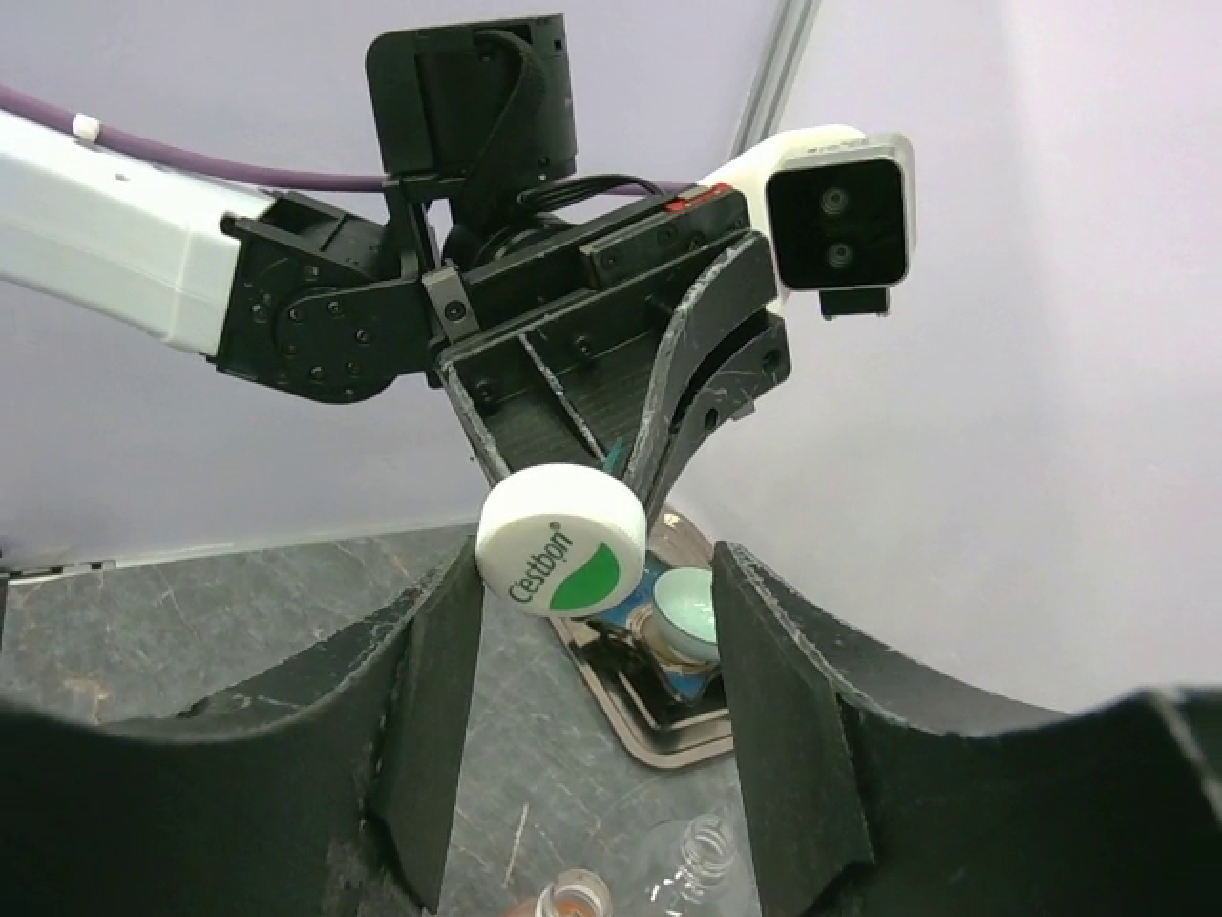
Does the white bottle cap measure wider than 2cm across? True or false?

True

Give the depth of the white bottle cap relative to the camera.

13.5cm

